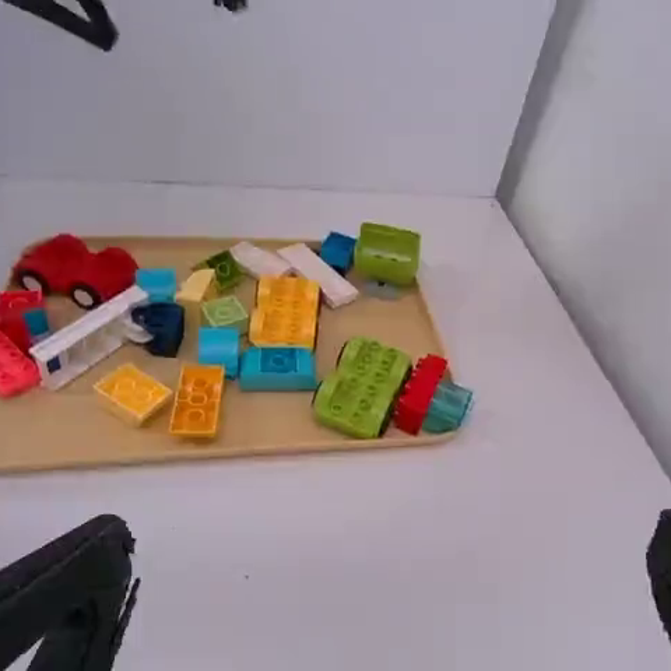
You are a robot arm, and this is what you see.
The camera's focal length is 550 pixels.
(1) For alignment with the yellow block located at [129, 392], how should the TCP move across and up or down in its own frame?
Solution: left: 0.194 metres and down: 0.136 metres
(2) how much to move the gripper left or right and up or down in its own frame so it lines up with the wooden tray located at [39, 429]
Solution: left: 0.255 metres and down: 0.155 metres
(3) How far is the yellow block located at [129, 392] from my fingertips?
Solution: 0.363 metres
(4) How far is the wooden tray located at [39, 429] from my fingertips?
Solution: 0.391 metres
